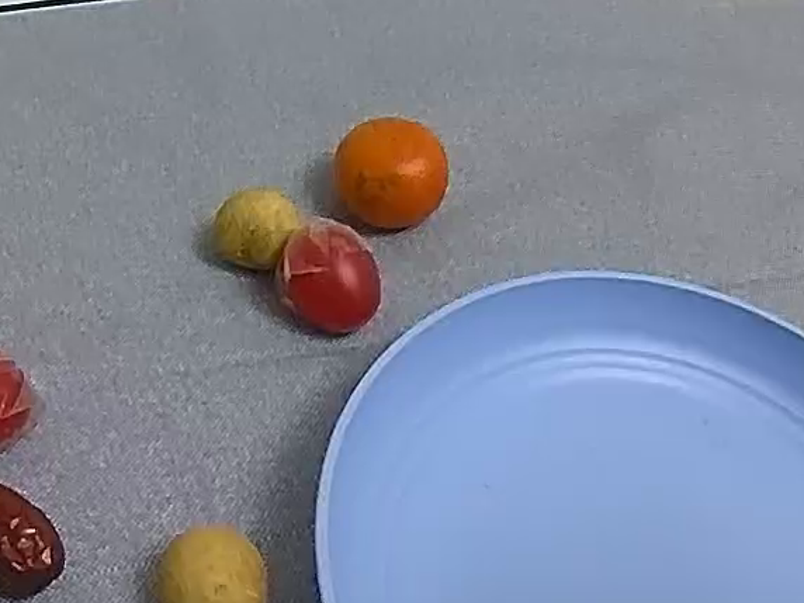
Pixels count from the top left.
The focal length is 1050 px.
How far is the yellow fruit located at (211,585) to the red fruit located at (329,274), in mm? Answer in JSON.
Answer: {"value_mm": 110}
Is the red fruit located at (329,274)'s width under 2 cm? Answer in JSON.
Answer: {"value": false}
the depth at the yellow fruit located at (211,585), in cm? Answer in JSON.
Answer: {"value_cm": 23.6}
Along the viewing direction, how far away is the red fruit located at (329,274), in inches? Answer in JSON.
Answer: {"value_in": 12.0}
